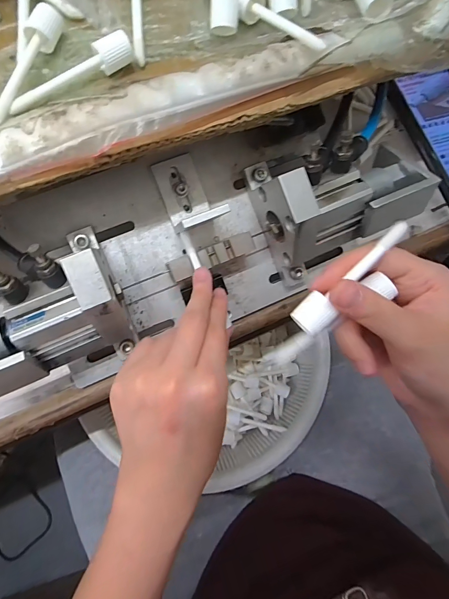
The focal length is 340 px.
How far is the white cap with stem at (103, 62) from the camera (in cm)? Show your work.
Edges: (10, 110), (130, 43)
Real size ≈ 8.3 cm
Size in pixels = √((130 - 10)² + (110 - 43)²) = 137 px
Distance = focal length × real size / size in pixels = 340 × 8.3 / 137 = 20.6 cm
